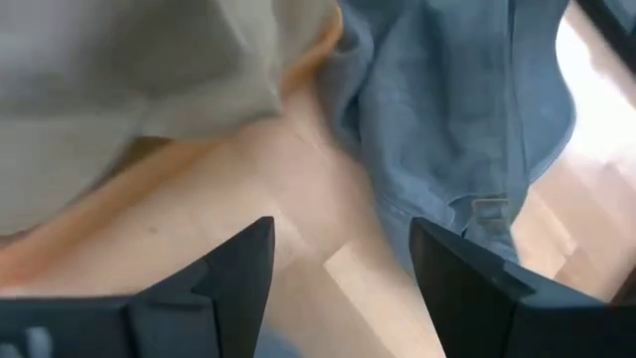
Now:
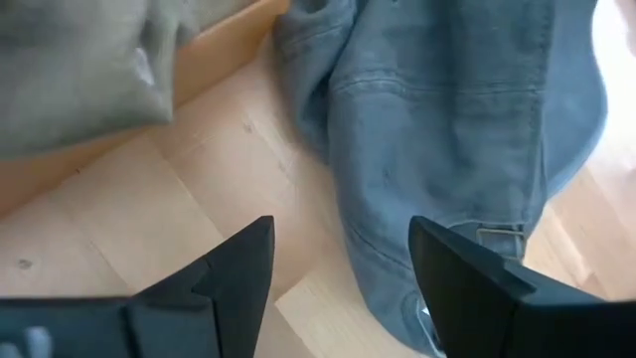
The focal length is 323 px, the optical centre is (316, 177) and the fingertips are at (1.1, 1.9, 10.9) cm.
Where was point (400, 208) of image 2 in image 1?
[415, 181]
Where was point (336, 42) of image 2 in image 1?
[362, 71]
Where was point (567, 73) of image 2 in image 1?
[538, 86]
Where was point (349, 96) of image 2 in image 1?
[373, 107]
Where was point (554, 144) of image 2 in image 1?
[534, 142]
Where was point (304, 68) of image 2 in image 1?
[341, 89]
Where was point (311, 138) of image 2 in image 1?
[346, 140]
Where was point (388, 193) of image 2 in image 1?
[405, 171]
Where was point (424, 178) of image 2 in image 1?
[430, 163]
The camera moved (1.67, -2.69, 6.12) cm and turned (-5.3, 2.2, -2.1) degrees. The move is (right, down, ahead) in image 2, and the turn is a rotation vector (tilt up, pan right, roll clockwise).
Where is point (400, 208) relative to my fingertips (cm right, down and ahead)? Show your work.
In image 1: (415, 181)
Lens distortion: small
Corrected for the turn = (415, 181) rotated by (5.3, -2.2, 2.1) degrees = (402, 155)
Shift in y = 155 - 208 = -53 px
Pixels from centre = 155 - 177 = -22 px
Depth = (focal length · move down - pixels from centre · move ahead) / shift = (323 · (-2.69) - (-22) · 6.12) / (-53) = (-868.87 - (-134.64)) / (-53) = -734.23 / (-53) = 13.9 cm
Right of the camera = (x - centre x) · depth / focal length = (400 - 316) · 13.9 / 323 = 3.6 cm
Down from the camera = (y - centre y) · depth / focal length = (208 - 177) · 13.9 / 323 = 1.3 cm
Offset = (right, down, depth) - fingertips = (3.6, 1.3, 13.9) - (1.1, 1.9, 10.9) = (2.5, -0.6, 3.0) cm
Between the fingers? no
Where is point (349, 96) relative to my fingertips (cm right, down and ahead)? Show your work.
In image 1: (373, 107)
Lens distortion: small
Corrected for the turn = (373, 107) rotated by (5.3, -2.2, 2.1) degrees = (365, 78)
Shift in y = 78 - 96 = -18 px
Pixels from centre = 78 - 177 = -99 px
Depth = (focal length · move down - pixels from centre · move ahead) / shift = (323 · (-2.69) - (-99) · 6.12) / (-18) = (-868.87 - (-605.88)) / (-18) = -262.99 / (-18) = 14.6 cm
Right of the camera = (x - centre x) · depth / focal length = (349 - 316) · 14.6 / 323 = 1.5 cm
Down from the camera = (y - centre y) · depth / focal length = (96 - 177) · 14.6 / 323 = -3.7 cm
Offset = (right, down, depth) - fingertips = (1.5, -3.7, 14.6) - (1.1, 1.9, 10.9) = (0.4, -5.6, 3.7) cm
Between the fingers? no
